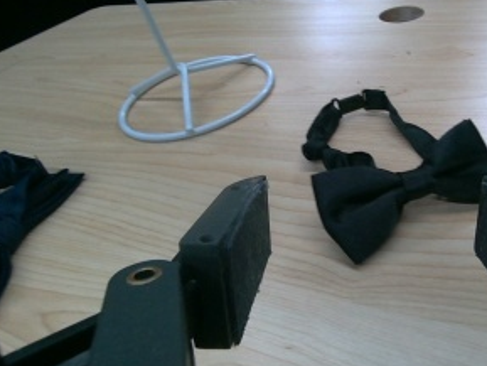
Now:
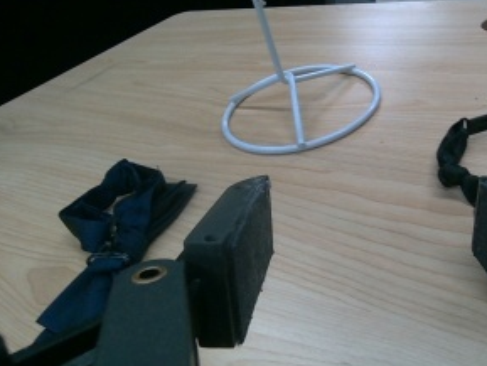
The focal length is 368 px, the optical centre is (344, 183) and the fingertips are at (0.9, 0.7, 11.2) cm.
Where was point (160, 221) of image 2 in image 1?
[40, 209]
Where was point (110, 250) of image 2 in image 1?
out of view
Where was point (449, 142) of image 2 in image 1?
[319, 121]
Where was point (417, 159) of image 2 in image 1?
[294, 138]
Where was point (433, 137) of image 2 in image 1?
[312, 118]
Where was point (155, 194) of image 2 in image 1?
[32, 183]
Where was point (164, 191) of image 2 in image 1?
[43, 180]
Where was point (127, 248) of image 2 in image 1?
out of view
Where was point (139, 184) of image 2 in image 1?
[15, 174]
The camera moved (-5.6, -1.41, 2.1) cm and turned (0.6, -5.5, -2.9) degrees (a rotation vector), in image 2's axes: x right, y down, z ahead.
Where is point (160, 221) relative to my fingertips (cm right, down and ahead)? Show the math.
Same point in image 1: (40, 209)
Lens distortion: small
With the camera's turn undone = (40, 209) rotated by (-0.6, 5.5, 2.9) degrees = (94, 197)
Shift in x = 94 - 160 = -66 px
Pixels from centre = 94 - 344 = -250 px
Depth = (focal length * move right - pixels from centre * move ahead) / shift = (368 * (-5.6) - (-250) * 2.1) / (-66) = (-2060.8 - (-525)) / (-66) = -1535.8 / (-66) = 23.3 cm
Right of the camera = (x - centre x) * depth / focal length = (160 - 344) * 23.3 / 368 = -11.7 cm
Down from the camera = (y - centre y) * depth / focal length = (221 - 183) * 23.3 / 368 = 2.4 cm
From the fingertips = (right, down, depth) - fingertips = (-11.7, 2.4, 23.3) - (0.9, 0.7, 11.2) = (-12.6, 1.7, 12.1) cm
Between the fingers? no
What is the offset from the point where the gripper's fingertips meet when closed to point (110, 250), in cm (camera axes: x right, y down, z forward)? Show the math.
Same point in image 1: out of view, so can't triangulate
Estimated depth ≈ 19.6 cm
Right of the camera = (x - centre x) * depth / focal length = (110 - 344) * 19.6 / 368 = -12.5 cm
Down from the camera = (y - centre y) * depth / focal length = (250 - 183) * 19.6 / 368 = 3.6 cm
From the fingertips = (right, down, depth) - fingertips = (-12.5, 3.6, 19.6) - (0.9, 0.7, 11.2) = (-13.4, 2.9, 8.4) cm
Between the fingers? no
